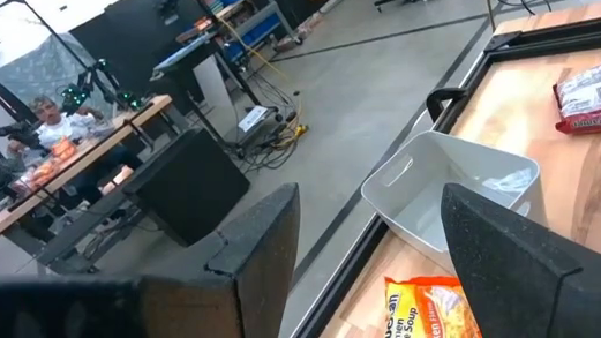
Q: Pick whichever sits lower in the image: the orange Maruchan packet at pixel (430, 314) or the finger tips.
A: The orange Maruchan packet at pixel (430, 314).
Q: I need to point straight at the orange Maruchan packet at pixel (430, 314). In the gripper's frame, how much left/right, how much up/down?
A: Right 8.2 cm / down 24.1 cm.
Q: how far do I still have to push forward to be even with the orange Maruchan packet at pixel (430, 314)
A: ~19.2 cm.
